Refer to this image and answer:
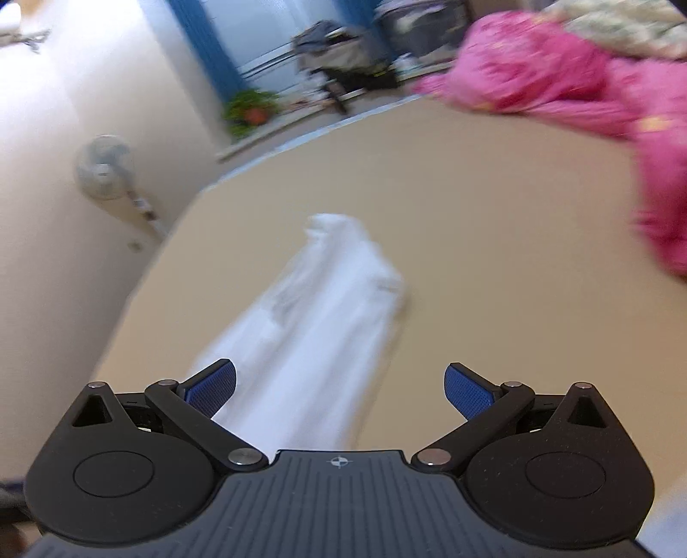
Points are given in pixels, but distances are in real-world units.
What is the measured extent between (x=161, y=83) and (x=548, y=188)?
8.403 feet

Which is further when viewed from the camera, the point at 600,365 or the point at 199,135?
the point at 199,135

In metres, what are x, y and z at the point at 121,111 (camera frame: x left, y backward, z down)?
(1.771, -1.712, -1.456)

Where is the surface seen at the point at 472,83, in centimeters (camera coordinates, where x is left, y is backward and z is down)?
(-45.8, -90.7, -77.7)

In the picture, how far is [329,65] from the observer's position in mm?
2035

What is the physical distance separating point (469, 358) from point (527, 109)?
922 millimetres

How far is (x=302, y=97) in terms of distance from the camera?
6.995ft

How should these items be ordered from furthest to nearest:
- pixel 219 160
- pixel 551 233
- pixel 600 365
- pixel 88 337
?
pixel 219 160
pixel 88 337
pixel 551 233
pixel 600 365

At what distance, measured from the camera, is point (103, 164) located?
5.341 ft

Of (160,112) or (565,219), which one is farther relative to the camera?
(160,112)

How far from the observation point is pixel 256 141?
7.124ft

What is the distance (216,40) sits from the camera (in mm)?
1996

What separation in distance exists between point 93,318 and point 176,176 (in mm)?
1292

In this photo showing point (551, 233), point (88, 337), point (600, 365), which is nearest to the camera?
point (600, 365)

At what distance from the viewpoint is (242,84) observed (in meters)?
2.282

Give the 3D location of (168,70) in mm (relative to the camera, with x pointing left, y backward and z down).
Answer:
(1331, -1643, -1684)

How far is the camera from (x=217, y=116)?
2.235 meters

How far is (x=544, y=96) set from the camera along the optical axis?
708 mm

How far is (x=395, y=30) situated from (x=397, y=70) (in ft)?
1.202

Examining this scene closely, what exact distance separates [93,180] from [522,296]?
2564 millimetres

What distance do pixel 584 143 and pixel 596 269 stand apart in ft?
1.620

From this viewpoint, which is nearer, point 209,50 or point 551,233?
point 551,233

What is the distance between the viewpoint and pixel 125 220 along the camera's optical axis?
210.8 cm
